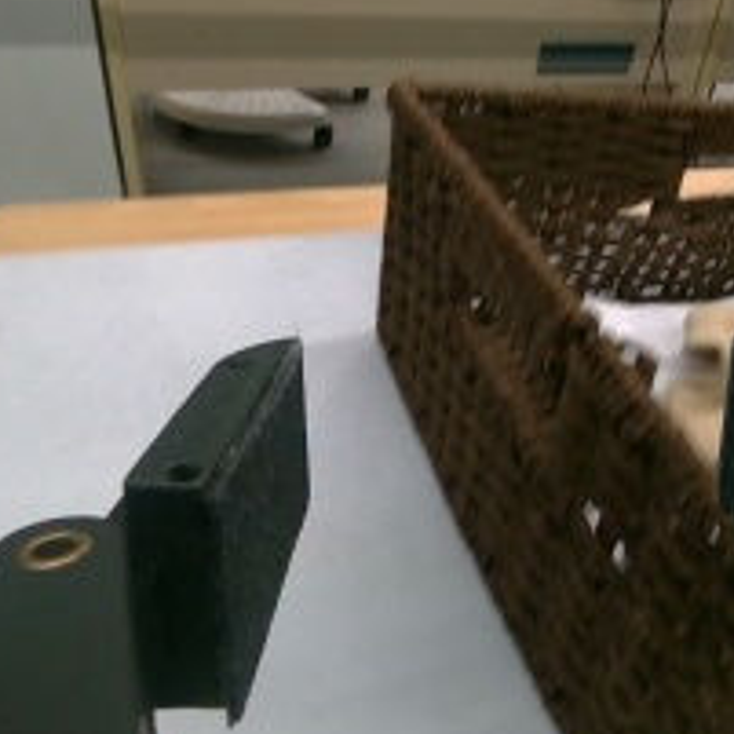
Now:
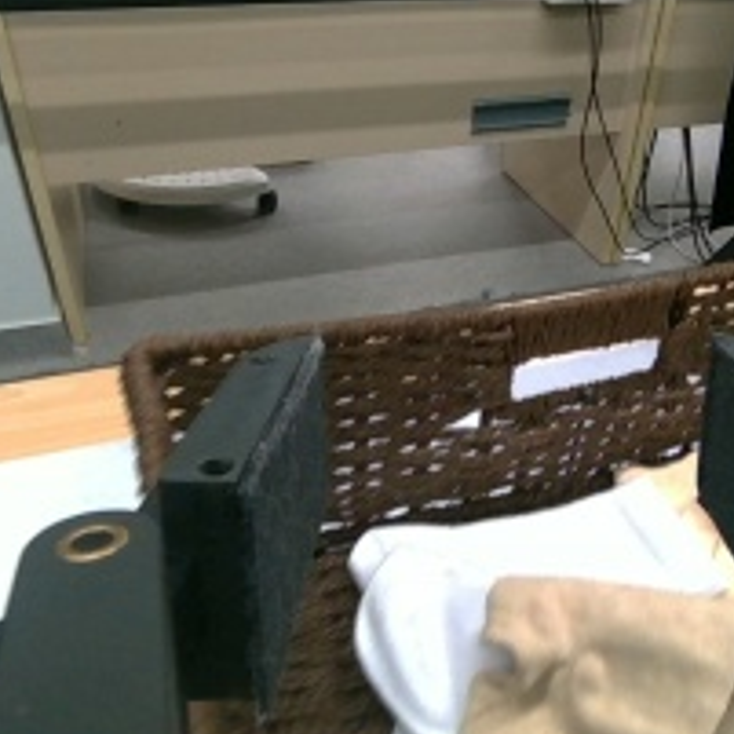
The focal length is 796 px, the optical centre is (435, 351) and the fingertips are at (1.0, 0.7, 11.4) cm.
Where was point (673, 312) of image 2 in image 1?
out of view
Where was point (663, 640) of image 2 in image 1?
out of view
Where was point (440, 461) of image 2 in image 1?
[614, 243]
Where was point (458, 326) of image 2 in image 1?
[651, 111]
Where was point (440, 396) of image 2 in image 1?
[623, 179]
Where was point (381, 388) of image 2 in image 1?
[578, 162]
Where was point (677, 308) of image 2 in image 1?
out of view
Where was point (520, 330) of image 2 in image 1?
[700, 123]
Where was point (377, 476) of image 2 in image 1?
[559, 251]
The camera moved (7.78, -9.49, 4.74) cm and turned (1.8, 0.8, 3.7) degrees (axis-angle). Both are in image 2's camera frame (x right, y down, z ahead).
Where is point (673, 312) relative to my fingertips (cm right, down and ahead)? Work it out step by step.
In image 1: out of view, so can't triangulate
Depth by eye: about 36.2 cm
Right of the camera = (x - centre x) * depth / focal length = (673 - 435) * 36.2 / 796 = 10.8 cm
Down from the camera = (y - centre y) * depth / focal length = (312 - 351) * 36.2 / 796 = -1.8 cm
From the fingertips = (right, down, depth) - fingertips = (10.8, -1.8, 36.2) - (1.0, 0.7, 11.4) = (9.8, -2.5, 24.8) cm
Between the fingers? no
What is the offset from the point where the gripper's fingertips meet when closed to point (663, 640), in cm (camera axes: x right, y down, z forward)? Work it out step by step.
In image 1: out of view, so can't triangulate
Depth by eye: about 24.8 cm
Right of the camera = (x - centre x) * depth / focal length = (663 - 435) * 24.8 / 796 = 7.1 cm
Down from the camera = (y - centre y) * depth / focal length = (640 - 351) * 24.8 / 796 = 9.0 cm
From the fingertips = (right, down, depth) - fingertips = (7.1, 9.0, 24.8) - (1.0, 0.7, 11.4) = (6.1, 8.3, 13.4) cm
Between the fingers? no
